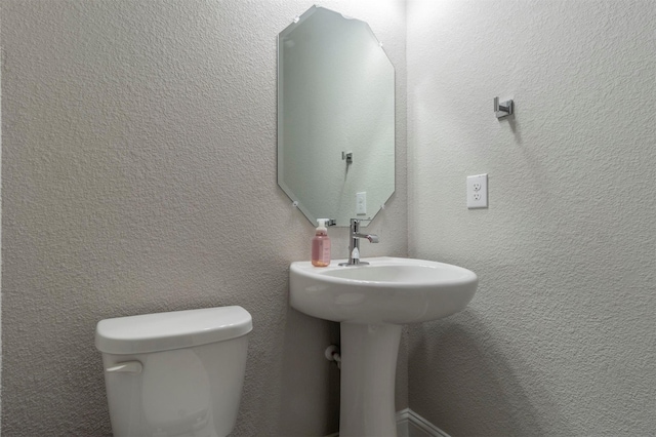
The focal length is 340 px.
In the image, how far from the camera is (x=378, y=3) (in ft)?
4.74

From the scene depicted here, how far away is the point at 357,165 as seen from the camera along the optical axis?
4.52 ft

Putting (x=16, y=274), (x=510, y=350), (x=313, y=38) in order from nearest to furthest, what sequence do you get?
(x=16, y=274) < (x=510, y=350) < (x=313, y=38)

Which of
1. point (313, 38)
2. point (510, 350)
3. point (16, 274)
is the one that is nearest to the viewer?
point (16, 274)

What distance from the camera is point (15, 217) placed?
0.85m

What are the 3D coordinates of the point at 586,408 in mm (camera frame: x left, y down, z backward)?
(-684, 502, -903)

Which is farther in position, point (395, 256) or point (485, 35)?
point (395, 256)

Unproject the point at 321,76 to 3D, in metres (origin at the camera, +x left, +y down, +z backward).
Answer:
(0.03, -0.54, -1.31)

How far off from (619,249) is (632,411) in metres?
0.39

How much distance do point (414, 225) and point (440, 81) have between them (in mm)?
582

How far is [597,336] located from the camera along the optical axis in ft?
2.92

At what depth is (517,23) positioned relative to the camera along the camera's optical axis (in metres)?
1.08

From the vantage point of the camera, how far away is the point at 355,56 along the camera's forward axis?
138 cm

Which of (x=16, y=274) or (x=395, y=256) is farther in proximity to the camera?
(x=395, y=256)

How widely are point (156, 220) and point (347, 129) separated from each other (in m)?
0.77

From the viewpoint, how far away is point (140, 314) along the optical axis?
98cm

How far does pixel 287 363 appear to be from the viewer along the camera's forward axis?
1199 millimetres

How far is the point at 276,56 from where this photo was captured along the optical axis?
3.97ft

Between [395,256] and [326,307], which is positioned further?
[395,256]

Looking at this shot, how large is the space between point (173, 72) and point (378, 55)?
822 mm

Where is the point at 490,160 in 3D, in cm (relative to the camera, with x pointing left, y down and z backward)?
(-55, -19, -115)

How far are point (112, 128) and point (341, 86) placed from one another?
2.67 ft

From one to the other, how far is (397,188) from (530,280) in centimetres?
62
